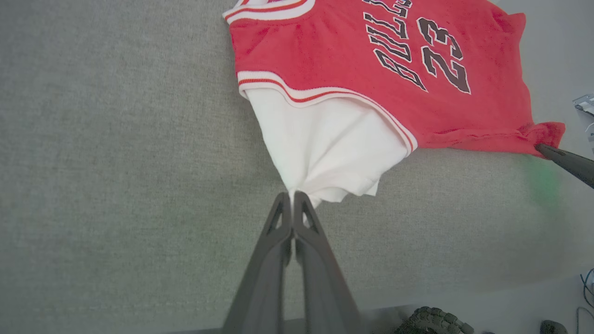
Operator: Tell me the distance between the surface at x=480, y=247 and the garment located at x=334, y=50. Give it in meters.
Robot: 0.252m
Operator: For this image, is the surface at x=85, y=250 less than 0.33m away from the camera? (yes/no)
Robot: yes
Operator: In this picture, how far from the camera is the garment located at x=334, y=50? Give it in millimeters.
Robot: 206mm
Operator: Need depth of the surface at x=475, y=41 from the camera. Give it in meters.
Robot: 0.300m
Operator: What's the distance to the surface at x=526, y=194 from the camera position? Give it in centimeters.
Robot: 27.0cm
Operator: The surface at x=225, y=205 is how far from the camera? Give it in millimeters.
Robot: 166mm
